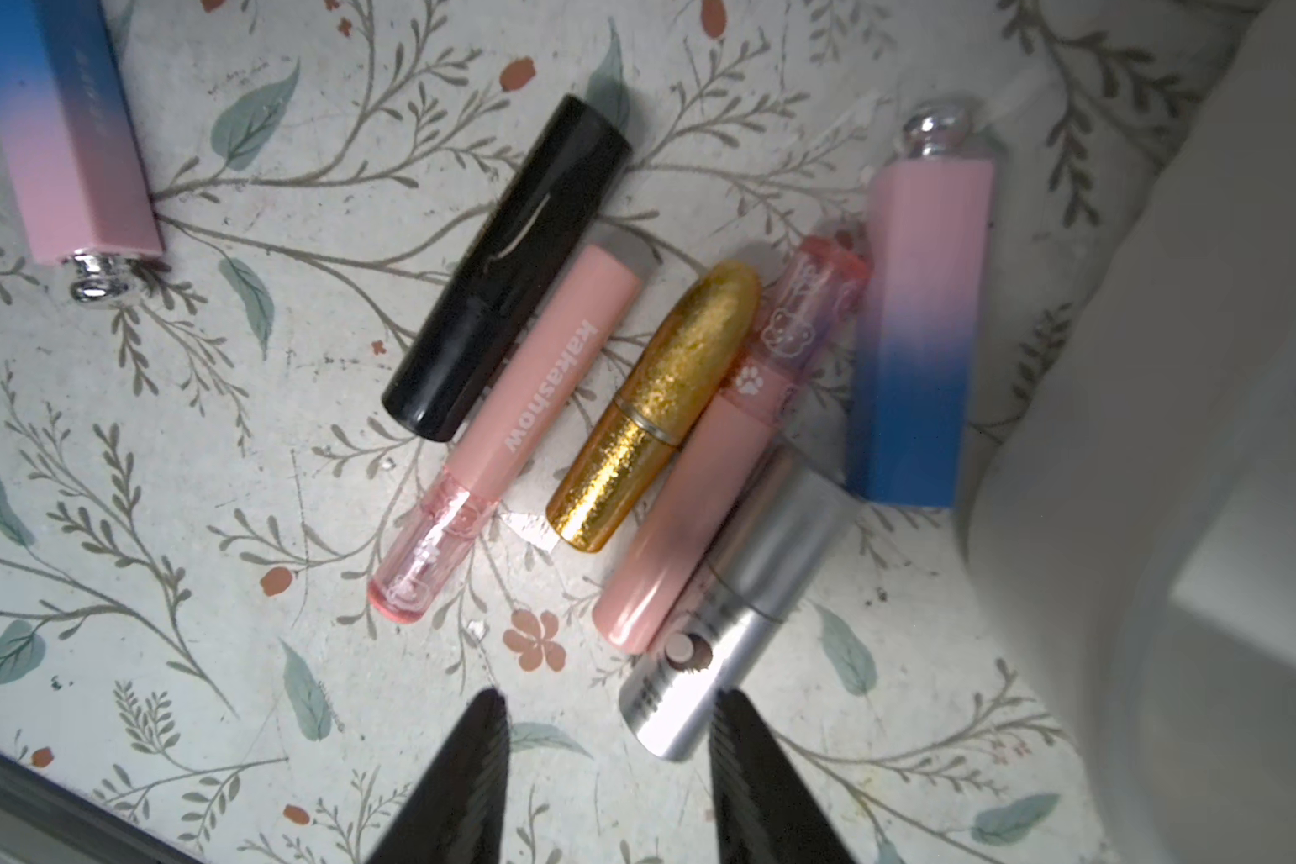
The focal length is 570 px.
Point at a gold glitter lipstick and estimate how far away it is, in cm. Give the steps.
Position in the image: (672, 382)
Edge pixels: (570, 543), (747, 265)
Apparent span = √((747 − 570)² + (543 − 265)²) = 330 px
Physical span ≈ 7.6 cm
Depth = focal length × physical span / apparent span = 570 × 7.6 / 330 = 13.1 cm
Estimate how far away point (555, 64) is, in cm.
14.3
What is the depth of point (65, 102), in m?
0.14
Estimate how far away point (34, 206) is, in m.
0.14
